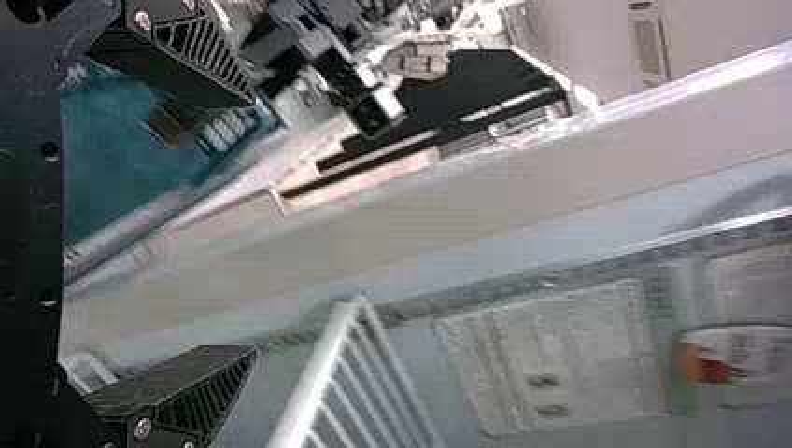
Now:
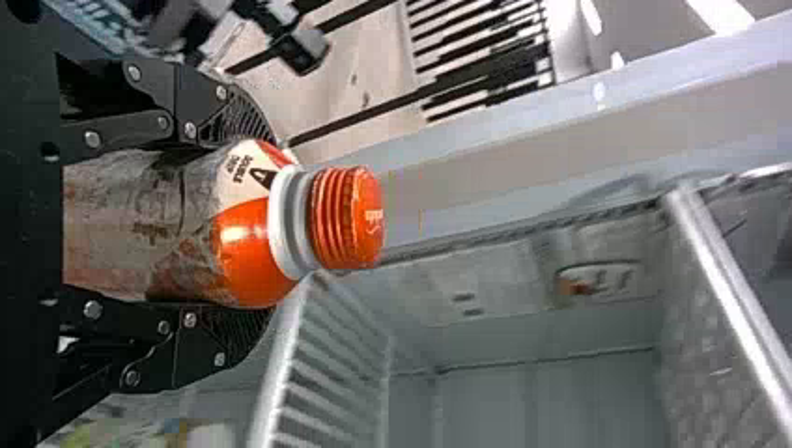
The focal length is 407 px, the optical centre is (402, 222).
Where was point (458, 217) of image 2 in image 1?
[550, 236]
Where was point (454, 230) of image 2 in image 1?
[543, 258]
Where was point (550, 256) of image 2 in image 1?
[667, 309]
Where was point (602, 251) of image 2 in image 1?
[742, 303]
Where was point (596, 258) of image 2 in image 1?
[733, 317]
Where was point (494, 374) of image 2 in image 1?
out of view
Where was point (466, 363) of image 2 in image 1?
out of view
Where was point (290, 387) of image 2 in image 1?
[313, 439]
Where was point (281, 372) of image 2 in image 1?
[305, 409]
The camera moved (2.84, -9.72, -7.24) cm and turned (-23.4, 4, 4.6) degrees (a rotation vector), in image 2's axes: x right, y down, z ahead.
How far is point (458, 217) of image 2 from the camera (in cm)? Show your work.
Match in image 1: (550, 236)
Lens distortion: small
Without the rotation = (550, 236) rotated by (23.4, -4, -4.6) degrees = (522, 52)
Parallax in y = 52 − 217 = -165 px
Pixels from centre = 52 − 222 = -170 px
Depth = (focal length × move down − pixels from centre × move ahead) ÷ parallax = (407 × (-9.72) − (-170) × (-7.24)) ÷ (-165) = (-3956.04 − 1230.8) ÷ (-165) = -5186.84 ÷ (-165) = 31.4 cm
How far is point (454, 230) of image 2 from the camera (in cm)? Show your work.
Match in image 1: (543, 258)
Lens distortion: small
Without the rotation = (543, 258) rotated by (23.4, -4, -4.6) degrees = (514, 77)
Parallax in y = 77 − 230 = -153 px
Pixels from centre = 77 − 222 = -145 px
Depth = (focal length × move down − pixels from centre × move ahead) ÷ parallax = (407 × (-9.72) − (-145) × (-7.24)) ÷ (-153) = (-3956.04 − 1049.8) ÷ (-153) = -5005.84 ÷ (-153) = 32.7 cm
